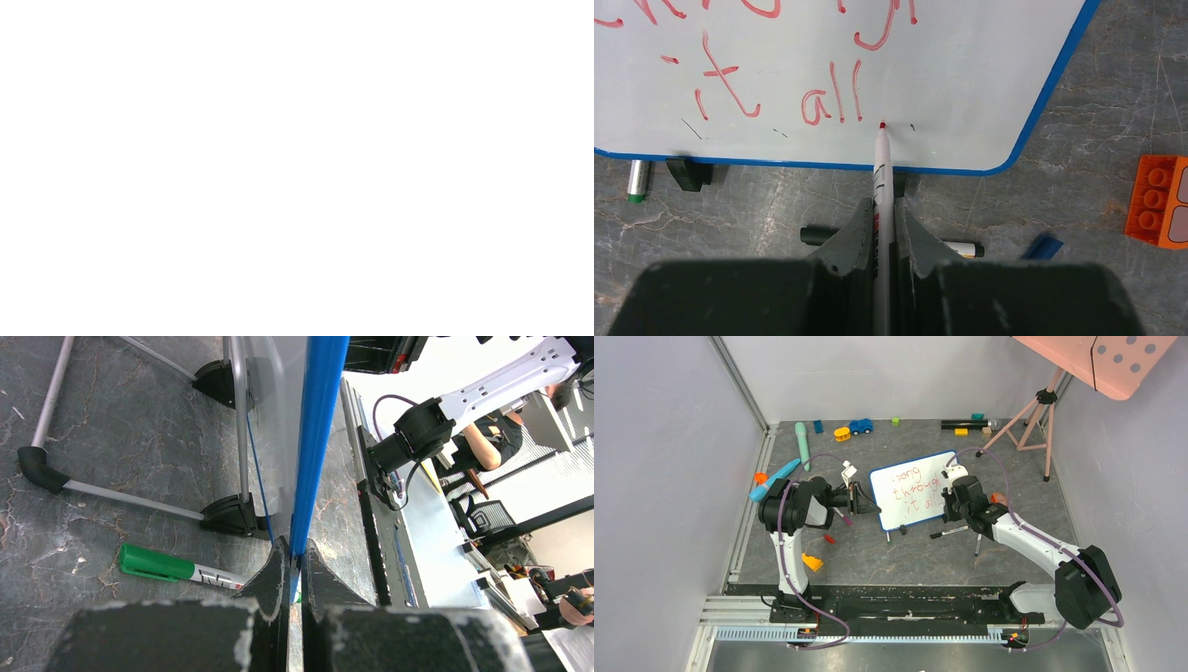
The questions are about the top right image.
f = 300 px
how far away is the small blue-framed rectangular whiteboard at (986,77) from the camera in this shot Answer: 15.2 cm from the camera.
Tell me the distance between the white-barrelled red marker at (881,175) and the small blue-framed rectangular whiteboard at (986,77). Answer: Approximately 7.2 cm.
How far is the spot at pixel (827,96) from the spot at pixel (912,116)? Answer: Around 4.9 cm, point to point.
